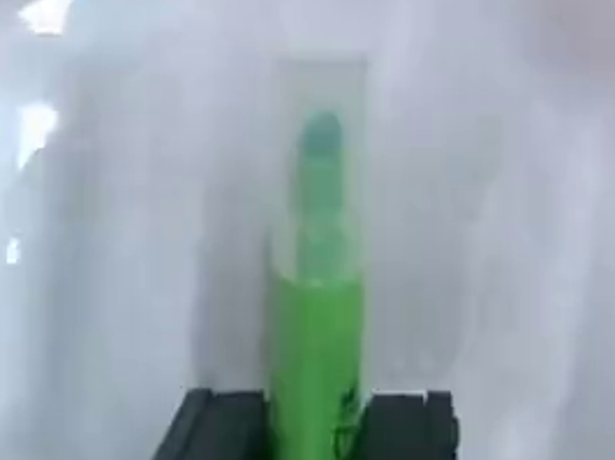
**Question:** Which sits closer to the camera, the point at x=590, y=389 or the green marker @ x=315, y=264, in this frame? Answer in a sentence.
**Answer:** Between the point at x=590, y=389 and the green marker @ x=315, y=264, the one closer to the camera is the green marker @ x=315, y=264.

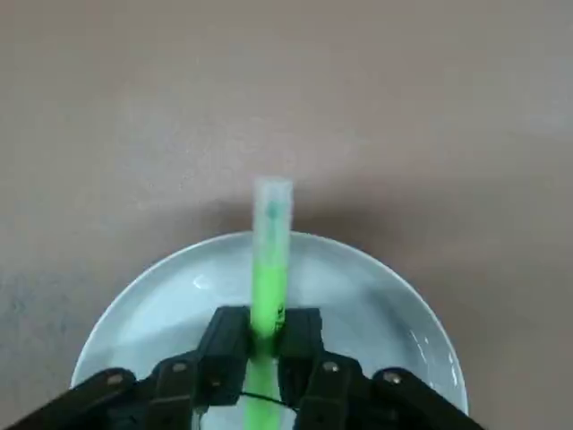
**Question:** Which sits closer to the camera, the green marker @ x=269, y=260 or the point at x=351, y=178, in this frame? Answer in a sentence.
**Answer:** Between the green marker @ x=269, y=260 and the point at x=351, y=178, the one closer to the camera is the green marker @ x=269, y=260.

